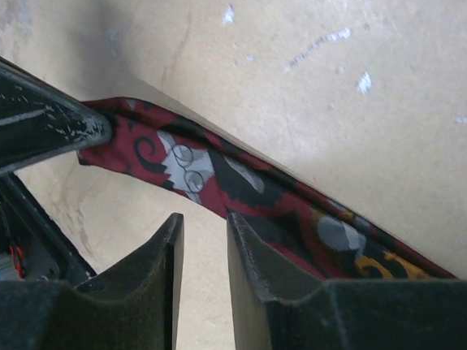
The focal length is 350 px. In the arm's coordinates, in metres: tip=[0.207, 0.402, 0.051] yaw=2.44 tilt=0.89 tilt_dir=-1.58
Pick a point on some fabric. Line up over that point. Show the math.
Fabric: at (162, 149)
Where the gripper would land: (245, 201)
Offset right in the image ≈ -0.047 m
Offset up in the image ≈ 0.022 m
Image right, in the arm's axes = (cos(yaw), sin(yaw)) = (cos(2.44), sin(2.44)) = (-0.764, 0.645)
Image up, in the arm's axes = (-sin(yaw), cos(yaw)) = (-0.645, -0.764)
Move = offset right × image right + offset up × image up = -0.047 × (-0.764, 0.645) + 0.022 × (-0.645, -0.764) = (0.022, -0.047) m
Target = tip + move = (0.207, 0.402) + (0.022, -0.047) = (0.229, 0.355) m
Length of the move = √(0.022² + (-0.047)²) = 0.052 m
Already lined up (within 0.02 m)? 0.052 ≥ 0.02, so no
